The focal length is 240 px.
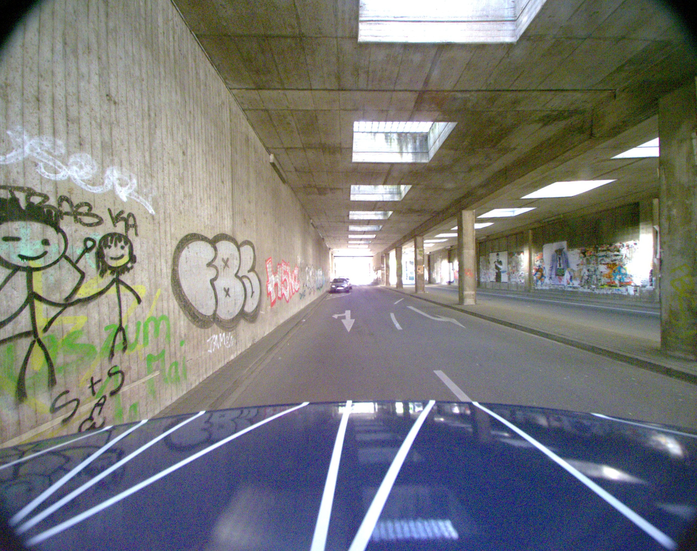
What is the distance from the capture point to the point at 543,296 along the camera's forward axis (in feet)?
50.0

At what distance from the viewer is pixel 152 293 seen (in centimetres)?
269

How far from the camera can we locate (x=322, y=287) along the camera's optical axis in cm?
2064

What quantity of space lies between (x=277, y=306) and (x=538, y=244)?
18.4 m

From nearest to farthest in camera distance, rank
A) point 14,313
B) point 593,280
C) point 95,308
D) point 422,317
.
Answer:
point 14,313
point 95,308
point 422,317
point 593,280

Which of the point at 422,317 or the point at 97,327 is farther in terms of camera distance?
the point at 422,317

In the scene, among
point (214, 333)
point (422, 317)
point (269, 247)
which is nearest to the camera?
point (214, 333)

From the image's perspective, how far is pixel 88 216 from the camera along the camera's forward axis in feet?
6.68

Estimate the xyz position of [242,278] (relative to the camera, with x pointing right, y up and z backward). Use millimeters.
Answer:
(-2178, 6, -4960)

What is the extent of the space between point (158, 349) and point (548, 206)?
1611 centimetres

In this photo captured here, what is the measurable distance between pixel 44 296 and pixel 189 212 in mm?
1867

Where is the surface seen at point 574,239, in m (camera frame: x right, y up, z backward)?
(13.21, 2.26, -14.39)

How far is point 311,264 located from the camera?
48.1ft

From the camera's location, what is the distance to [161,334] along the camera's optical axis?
9.12ft

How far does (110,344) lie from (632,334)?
1001 cm

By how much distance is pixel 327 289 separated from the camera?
991 inches

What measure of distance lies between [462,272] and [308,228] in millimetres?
8305

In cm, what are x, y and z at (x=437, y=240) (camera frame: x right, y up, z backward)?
(941, 404, -2619)

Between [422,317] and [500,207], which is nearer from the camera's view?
[422,317]

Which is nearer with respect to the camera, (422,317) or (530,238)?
(422,317)

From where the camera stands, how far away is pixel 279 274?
25.0 ft

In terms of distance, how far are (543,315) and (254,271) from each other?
1000 centimetres

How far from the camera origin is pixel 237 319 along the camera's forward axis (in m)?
4.69
